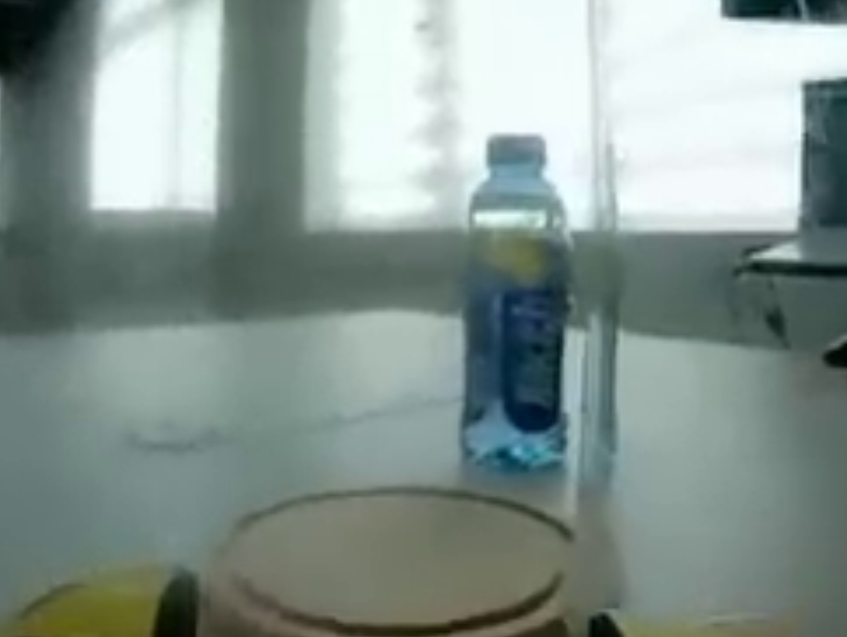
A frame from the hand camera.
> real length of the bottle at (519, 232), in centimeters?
21.3 centimetres
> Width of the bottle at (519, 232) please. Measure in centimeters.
6.4 centimetres
